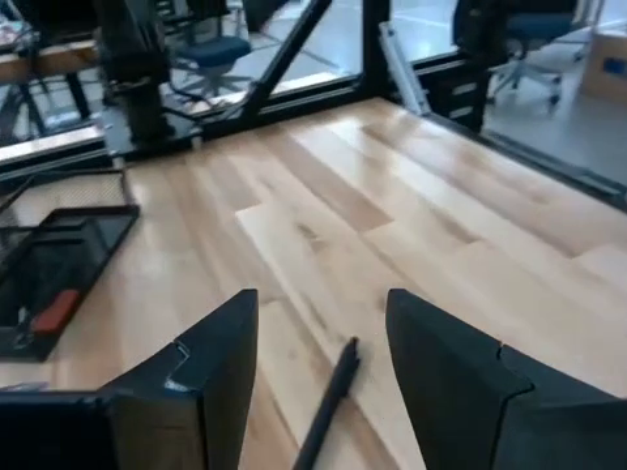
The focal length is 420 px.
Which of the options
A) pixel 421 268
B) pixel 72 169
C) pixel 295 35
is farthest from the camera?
pixel 295 35

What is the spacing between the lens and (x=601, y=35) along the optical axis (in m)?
3.033

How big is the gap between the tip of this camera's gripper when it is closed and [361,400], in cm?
17.6

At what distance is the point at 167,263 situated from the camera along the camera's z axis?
38.6cm

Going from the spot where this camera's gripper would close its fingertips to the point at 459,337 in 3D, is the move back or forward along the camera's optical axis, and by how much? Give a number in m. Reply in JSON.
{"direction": "back", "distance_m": 0.032}

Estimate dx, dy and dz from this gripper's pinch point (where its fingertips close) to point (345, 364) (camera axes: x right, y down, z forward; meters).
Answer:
(0.016, 0.065, 0.168)

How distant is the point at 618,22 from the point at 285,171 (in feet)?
12.340

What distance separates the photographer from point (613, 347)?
11.18 inches

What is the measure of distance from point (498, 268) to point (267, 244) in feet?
0.660

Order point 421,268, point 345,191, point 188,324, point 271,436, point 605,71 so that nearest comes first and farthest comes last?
1. point 271,436
2. point 188,324
3. point 421,268
4. point 345,191
5. point 605,71

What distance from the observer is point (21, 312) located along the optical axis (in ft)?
1.053

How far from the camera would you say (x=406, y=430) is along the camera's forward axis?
0.246 meters

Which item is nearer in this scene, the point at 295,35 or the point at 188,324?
the point at 188,324

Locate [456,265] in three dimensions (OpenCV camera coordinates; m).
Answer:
(0.119, 0.026, 0.358)

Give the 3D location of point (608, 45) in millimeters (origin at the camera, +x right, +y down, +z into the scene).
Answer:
(2033, -1315, 3011)

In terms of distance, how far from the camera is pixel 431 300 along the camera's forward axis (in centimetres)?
32.8

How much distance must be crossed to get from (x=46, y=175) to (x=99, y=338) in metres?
0.320

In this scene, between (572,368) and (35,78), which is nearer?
(572,368)

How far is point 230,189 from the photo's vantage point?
488 mm

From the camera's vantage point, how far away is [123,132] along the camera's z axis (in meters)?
0.590

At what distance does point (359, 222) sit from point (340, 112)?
0.301m

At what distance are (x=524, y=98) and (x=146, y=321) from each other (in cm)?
355.0

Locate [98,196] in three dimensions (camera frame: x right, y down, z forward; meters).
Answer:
(-0.254, -0.046, 0.487)

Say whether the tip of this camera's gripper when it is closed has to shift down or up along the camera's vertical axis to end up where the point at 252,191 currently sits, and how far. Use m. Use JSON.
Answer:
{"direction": "up", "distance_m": 0.070}

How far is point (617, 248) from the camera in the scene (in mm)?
363

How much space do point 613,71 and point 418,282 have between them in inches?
138.99

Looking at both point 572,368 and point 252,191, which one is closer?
point 572,368
